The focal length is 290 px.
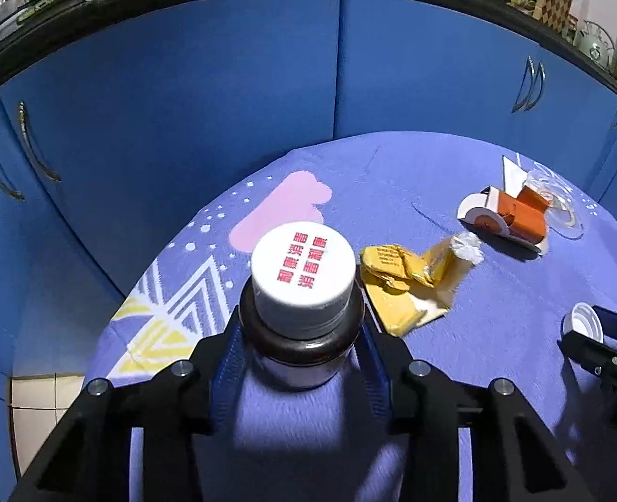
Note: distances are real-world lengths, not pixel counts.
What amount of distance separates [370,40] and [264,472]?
36.6cm

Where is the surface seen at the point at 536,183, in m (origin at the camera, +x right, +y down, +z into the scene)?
(0.252, -0.072, 0.241)

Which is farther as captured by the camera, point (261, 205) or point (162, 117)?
point (162, 117)

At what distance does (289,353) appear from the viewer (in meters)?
0.088

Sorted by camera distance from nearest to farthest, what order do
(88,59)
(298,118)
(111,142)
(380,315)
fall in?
(380,315) < (88,59) < (111,142) < (298,118)

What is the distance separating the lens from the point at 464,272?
0.128 m

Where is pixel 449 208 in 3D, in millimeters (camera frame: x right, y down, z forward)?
(109, -32, 204)

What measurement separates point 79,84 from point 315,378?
1.017 feet

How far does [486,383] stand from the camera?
4.83 inches

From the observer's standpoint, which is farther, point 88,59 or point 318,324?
point 88,59

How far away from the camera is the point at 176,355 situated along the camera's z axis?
12.9 centimetres

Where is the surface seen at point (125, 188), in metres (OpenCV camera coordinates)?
(-0.215, -0.073, 0.288)

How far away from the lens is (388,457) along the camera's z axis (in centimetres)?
10.3

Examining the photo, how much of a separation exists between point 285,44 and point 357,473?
329mm

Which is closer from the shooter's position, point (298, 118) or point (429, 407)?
point (429, 407)

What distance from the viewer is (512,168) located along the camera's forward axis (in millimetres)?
254

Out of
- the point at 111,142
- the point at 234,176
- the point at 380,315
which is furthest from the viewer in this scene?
the point at 234,176

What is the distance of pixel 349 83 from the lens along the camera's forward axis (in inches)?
11.30

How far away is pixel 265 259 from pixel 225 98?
9.70 inches

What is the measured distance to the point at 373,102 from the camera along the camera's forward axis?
31.3 centimetres

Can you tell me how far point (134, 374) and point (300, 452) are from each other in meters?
0.090

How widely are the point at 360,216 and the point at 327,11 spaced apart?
211 millimetres

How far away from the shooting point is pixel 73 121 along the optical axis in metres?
0.201
